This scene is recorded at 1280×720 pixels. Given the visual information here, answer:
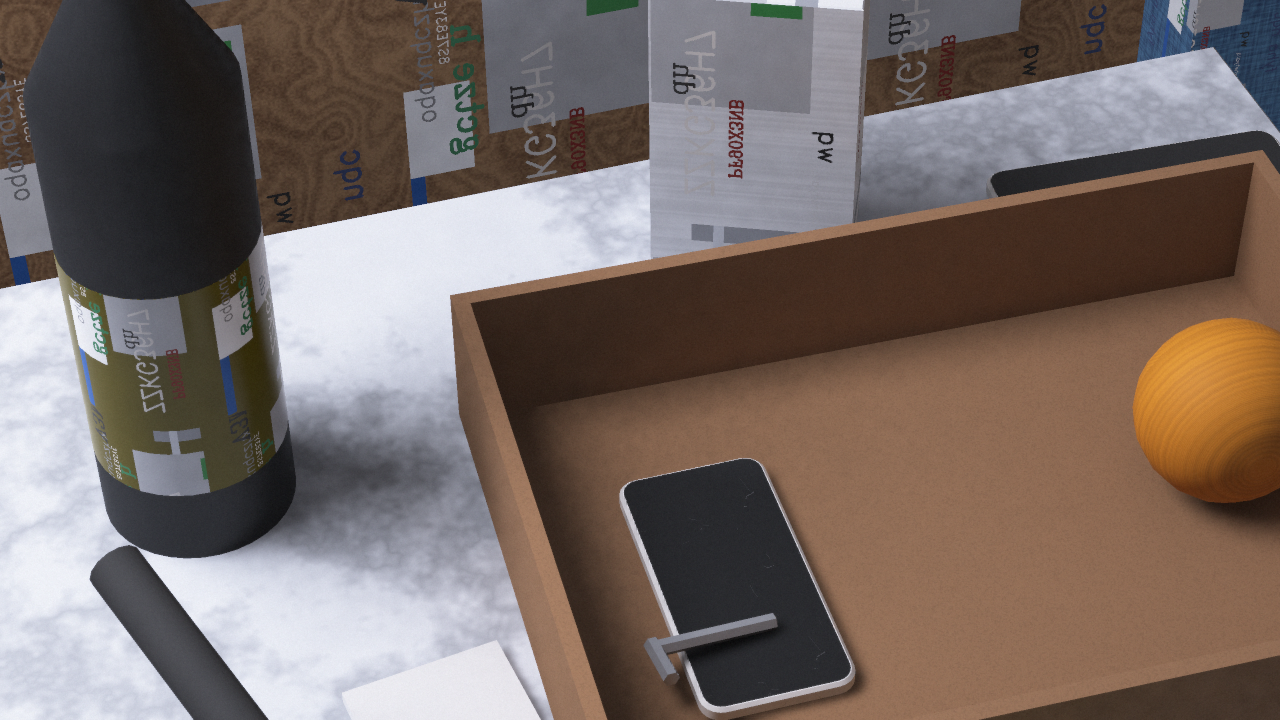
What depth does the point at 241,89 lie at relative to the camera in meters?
1.120

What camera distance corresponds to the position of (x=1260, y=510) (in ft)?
4.116

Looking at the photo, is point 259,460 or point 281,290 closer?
point 259,460

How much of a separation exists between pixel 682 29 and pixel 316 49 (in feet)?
0.870

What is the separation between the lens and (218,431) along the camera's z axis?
119.8 centimetres

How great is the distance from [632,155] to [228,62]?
49.6 centimetres

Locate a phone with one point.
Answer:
(731, 573)

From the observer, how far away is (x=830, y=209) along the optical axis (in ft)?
4.429

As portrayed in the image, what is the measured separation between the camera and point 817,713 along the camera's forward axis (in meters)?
1.169

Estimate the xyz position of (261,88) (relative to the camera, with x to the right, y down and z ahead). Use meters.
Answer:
(-0.202, -0.145, 1.478)

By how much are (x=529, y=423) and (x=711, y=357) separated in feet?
0.306

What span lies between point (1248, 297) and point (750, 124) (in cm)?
26.3

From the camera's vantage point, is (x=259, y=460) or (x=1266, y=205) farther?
(x=1266, y=205)

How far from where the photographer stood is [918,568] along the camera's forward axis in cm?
123.0

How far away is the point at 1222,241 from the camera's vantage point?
1356 millimetres

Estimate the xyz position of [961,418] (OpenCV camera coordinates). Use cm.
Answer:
(15.1, 2.8, 130.1)

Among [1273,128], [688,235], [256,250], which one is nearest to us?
[256,250]

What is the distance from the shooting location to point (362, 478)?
1280 millimetres
